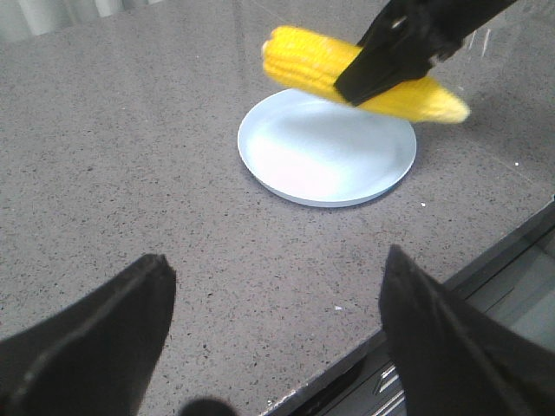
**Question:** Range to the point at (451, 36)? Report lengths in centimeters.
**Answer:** 29.4 centimeters.

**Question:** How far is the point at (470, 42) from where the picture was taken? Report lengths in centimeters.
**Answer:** The depth is 58.4 centimeters.

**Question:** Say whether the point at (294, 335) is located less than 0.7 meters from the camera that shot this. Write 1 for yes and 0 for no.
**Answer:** 1

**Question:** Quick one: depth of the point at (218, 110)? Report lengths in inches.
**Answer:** The point at (218, 110) sits about 19.8 inches away.

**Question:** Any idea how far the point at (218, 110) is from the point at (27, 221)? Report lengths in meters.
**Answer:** 0.229 meters

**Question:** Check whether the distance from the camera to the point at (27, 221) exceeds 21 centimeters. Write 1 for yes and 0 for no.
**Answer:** 1

